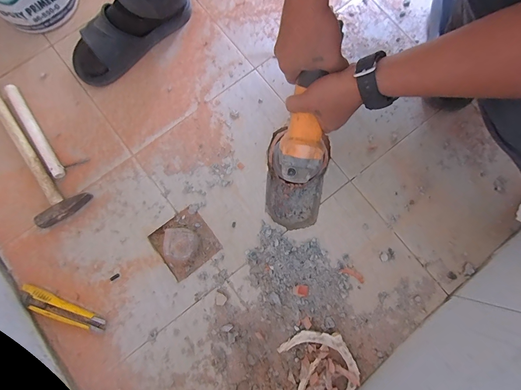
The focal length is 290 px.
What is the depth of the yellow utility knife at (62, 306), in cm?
49.6
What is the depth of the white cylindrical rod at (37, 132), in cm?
54.2
